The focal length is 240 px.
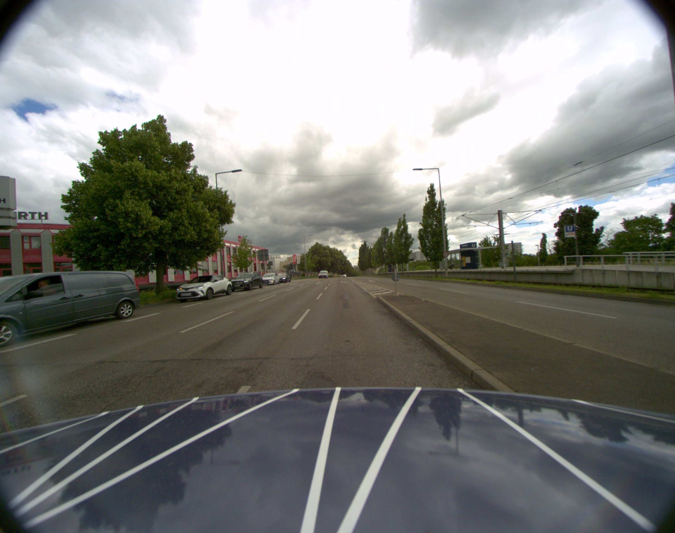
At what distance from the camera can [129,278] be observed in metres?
9.22

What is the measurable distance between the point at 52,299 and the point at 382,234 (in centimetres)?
4590

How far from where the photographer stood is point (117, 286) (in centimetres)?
864

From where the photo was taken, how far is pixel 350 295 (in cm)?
1417

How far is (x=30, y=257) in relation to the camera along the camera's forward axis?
24.6 m

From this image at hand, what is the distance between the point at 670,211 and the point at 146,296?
182 feet

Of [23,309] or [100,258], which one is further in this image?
[100,258]

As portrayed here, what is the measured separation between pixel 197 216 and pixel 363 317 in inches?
508

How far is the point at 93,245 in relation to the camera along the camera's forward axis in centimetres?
1278

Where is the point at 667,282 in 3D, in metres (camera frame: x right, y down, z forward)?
(16.94, 0.71, 12.22)

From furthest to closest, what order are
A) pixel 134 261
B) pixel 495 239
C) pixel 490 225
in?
pixel 495 239 → pixel 490 225 → pixel 134 261

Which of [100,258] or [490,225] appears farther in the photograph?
[490,225]

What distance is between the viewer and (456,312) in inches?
329

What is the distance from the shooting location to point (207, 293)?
14259mm

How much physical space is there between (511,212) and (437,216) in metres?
8.15

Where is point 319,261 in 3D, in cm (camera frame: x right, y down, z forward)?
(-618, -234, 7447)

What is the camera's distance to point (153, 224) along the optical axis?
39.3 ft

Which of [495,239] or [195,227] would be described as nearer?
[195,227]

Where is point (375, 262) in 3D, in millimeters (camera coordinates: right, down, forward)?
(9074, -1535, 58549)

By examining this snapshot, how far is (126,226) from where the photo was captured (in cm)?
1183

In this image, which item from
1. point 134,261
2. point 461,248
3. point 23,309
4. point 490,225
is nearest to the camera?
point 23,309

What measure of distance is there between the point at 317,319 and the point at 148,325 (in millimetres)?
5621

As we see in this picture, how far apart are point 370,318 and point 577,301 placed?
8.57m
